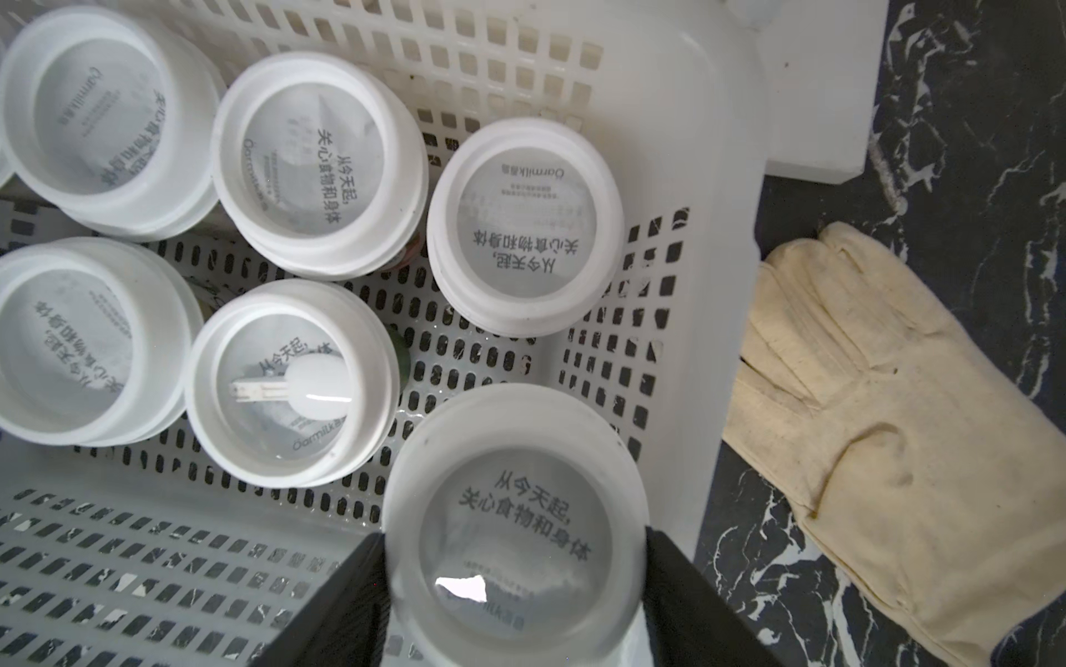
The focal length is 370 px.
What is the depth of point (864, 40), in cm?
19.3
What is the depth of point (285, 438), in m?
0.137
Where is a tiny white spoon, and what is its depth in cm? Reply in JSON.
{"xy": [300, 393], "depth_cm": 13.5}
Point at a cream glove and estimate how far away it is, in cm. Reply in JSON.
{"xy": [894, 404], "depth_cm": 20.9}
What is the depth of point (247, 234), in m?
0.129
